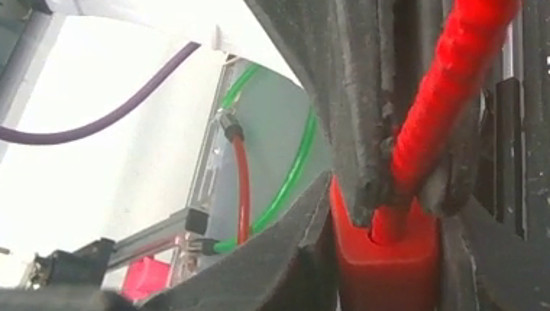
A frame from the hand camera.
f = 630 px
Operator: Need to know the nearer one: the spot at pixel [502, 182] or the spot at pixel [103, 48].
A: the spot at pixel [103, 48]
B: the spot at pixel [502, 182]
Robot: B
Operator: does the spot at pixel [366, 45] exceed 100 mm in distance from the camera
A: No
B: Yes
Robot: A
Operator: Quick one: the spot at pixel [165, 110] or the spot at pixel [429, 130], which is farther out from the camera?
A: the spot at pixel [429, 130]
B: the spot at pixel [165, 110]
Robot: B
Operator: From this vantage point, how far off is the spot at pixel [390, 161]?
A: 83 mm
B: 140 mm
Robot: A
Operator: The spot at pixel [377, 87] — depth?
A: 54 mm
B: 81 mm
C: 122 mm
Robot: B
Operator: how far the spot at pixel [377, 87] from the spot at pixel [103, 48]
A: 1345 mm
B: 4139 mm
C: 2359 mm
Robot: C
